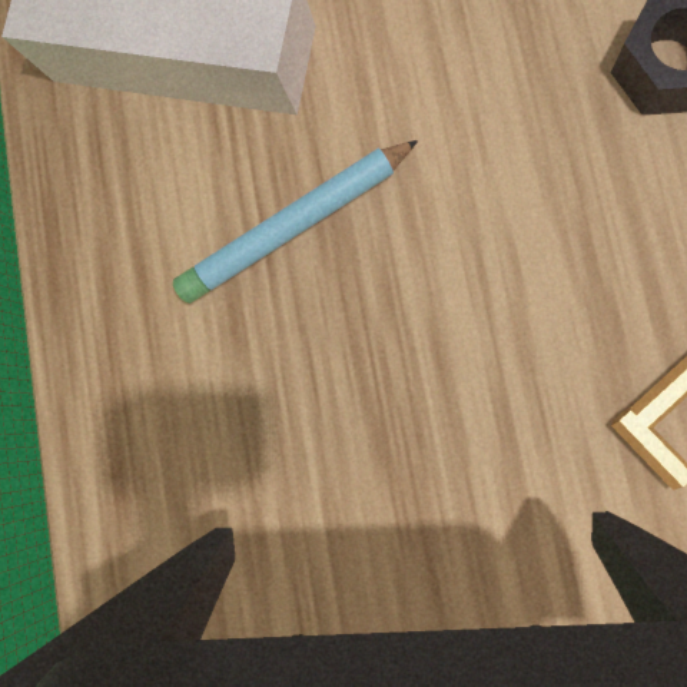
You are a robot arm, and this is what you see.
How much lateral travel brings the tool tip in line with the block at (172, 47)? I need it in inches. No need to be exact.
left 3 inches
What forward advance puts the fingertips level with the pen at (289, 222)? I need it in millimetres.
64 millimetres
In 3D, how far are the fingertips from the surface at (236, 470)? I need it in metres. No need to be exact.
0.08 metres
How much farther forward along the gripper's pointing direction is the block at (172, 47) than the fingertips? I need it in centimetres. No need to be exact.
7 centimetres
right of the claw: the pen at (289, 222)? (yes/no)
no
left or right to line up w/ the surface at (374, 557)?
left
